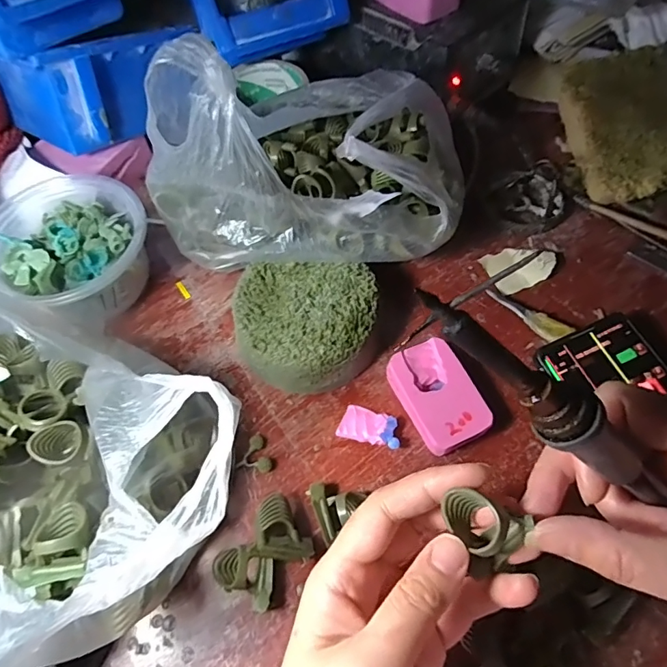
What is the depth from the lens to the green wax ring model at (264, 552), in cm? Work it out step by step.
Edges: (289, 503), (219, 584)
Real size across the view ≈ 6.3 cm
Size in pixels = √((289 − 219)² + (584 − 503)²) = 107 px
Focal length ≈ 470 px
Depth = focal length × real size ÷ size in pixels = 470 × 6.3 ÷ 107 = 27.7 cm
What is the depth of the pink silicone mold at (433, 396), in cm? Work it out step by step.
Edges: (410, 346), (468, 442)
Real size across the view ≈ 7.6 cm
Size in pixels = √((468 − 410)² + (442 − 346)²) = 112 px
Depth = focal length × real size ÷ size in pixels = 470 × 7.6 ÷ 112 = 31.9 cm
